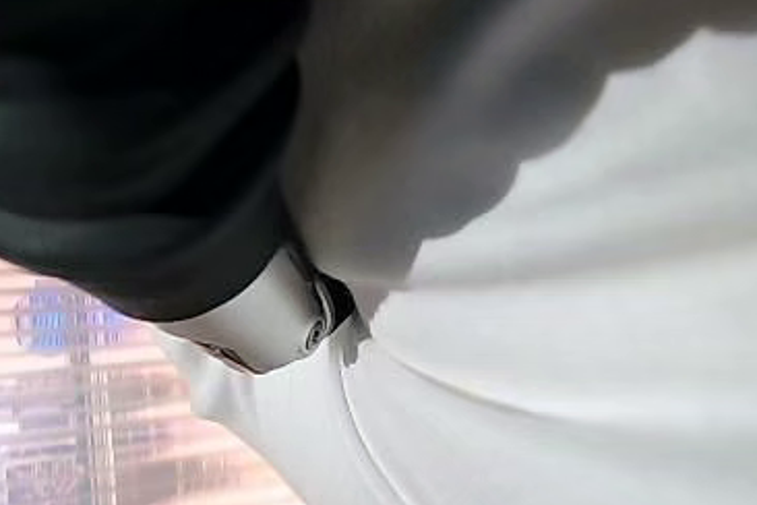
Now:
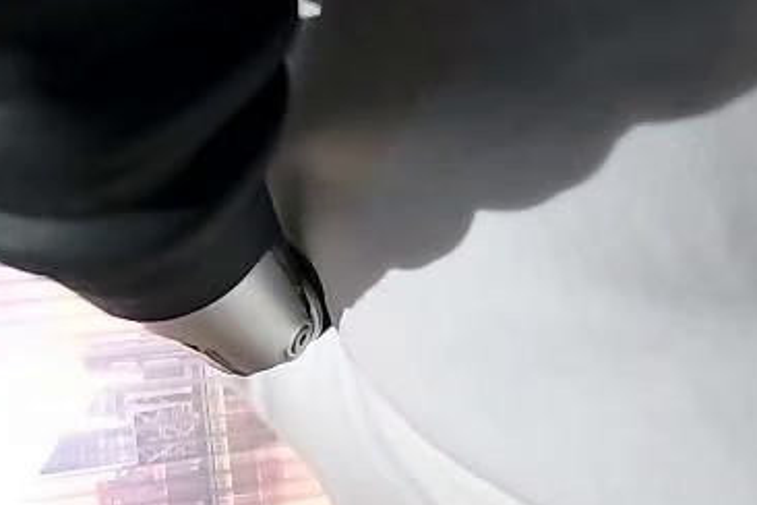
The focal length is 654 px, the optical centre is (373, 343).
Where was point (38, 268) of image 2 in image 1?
on the gripper
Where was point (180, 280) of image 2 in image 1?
on the gripper
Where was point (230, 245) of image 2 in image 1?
on the gripper
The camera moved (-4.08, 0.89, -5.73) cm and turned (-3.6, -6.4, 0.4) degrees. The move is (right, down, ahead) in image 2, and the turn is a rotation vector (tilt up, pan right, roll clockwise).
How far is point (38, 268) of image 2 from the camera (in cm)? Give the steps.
In image 1: it moves with the camera, so can't triangulate
Depth ≈ 6.8 cm
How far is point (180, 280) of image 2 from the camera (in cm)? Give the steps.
In image 1: it moves with the camera, so can't triangulate
Depth ≈ 7.7 cm
